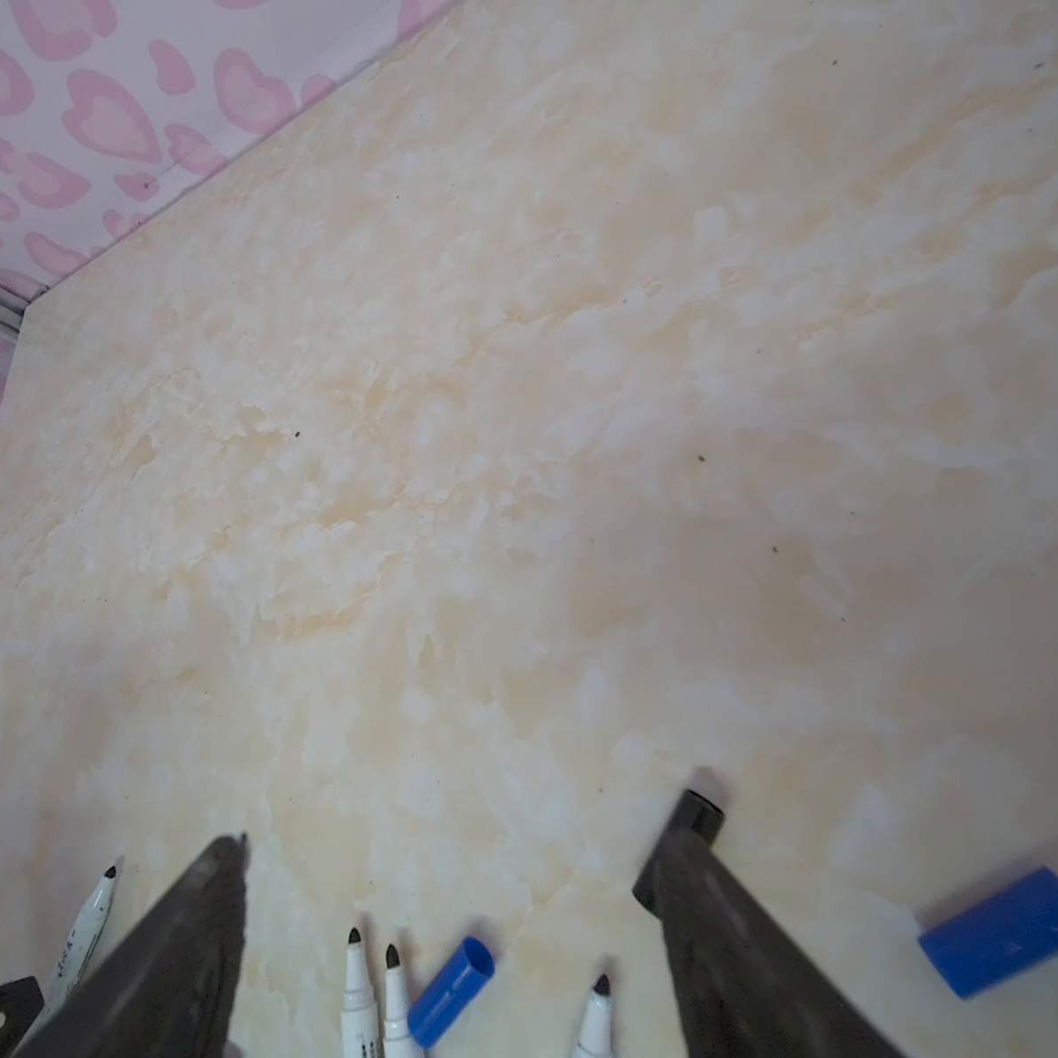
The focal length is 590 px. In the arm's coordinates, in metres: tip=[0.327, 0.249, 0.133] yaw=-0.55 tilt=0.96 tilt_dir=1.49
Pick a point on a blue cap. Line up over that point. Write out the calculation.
Blue cap: at (468, 967)
Spot straight below the gripper: (649, 814)
Error right in the image ≈ -0.063 m
Error up in the image ≈ -0.045 m
Image right, in the arm's axes = (cos(yaw), sin(yaw)) = (cos(-0.55), sin(-0.55)) = (0.853, -0.523)
Image up, in the arm's axes = (-sin(yaw), cos(yaw)) = (0.523, 0.853)
Move = error right × image right + error up × image up = -0.063 × (0.853, -0.523) + (-0.045) × (0.523, 0.853) = (-0.077, -0.005) m
Target = tip + move = (0.327, 0.249) + (-0.077, -0.005) = (0.250, 0.244) m
Length of the move = √((-0.077)² + (-0.005)²) = 0.077 m
Already lined up (within 0.02 m)? 0.077 ≥ 0.02, so no
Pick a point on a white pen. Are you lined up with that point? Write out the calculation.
White pen: at (357, 989)
Spot straight below the gripper: (649, 814)
Error right in the image ≈ -0.111 m
Error up in the image ≈ -0.059 m
Image right, in the arm's axes = (cos(yaw), sin(yaw)) = (cos(-0.55), sin(-0.55)) = (0.853, -0.523)
Image up, in the arm's axes = (-sin(yaw), cos(yaw)) = (0.523, 0.853)
Move = error right × image right + error up × image up = -0.111 × (0.853, -0.523) + (-0.059) × (0.523, 0.853) = (-0.126, 0.008) m
Target = tip + move = (0.327, 0.249) + (-0.126, 0.008) = (0.201, 0.257) m
Length of the move = √((-0.126)² + 0.008²) = 0.126 m
Lined up (within 0.02 m)? 0.126 ≥ 0.02, so no
